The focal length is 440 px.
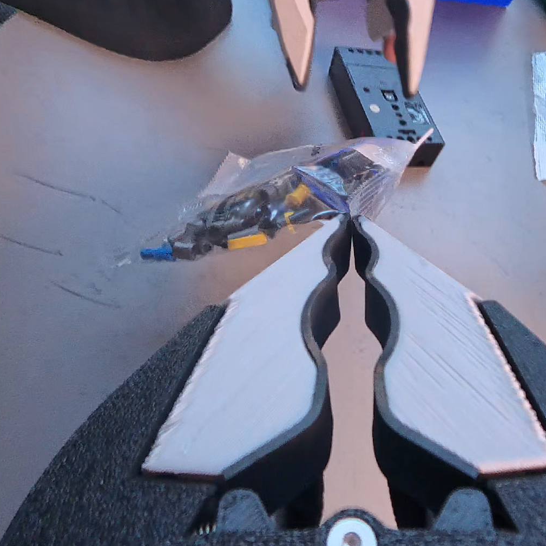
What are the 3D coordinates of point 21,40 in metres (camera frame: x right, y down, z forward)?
(-0.154, -0.149, 0.315)

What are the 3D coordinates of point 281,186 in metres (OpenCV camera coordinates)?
(0.006, -0.036, 0.183)

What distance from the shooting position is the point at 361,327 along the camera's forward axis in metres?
0.238

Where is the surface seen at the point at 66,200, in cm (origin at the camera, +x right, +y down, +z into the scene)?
(-10.4, -3.9, 25.7)

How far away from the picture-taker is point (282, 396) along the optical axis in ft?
0.250

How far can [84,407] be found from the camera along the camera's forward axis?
0.204 meters

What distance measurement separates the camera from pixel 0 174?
0.853ft

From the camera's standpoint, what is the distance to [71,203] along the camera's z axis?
0.840ft

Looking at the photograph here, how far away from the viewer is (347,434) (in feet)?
0.681

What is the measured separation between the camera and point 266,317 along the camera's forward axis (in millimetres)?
94

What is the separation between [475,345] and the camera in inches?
3.13

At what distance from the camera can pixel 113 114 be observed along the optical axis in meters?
0.293
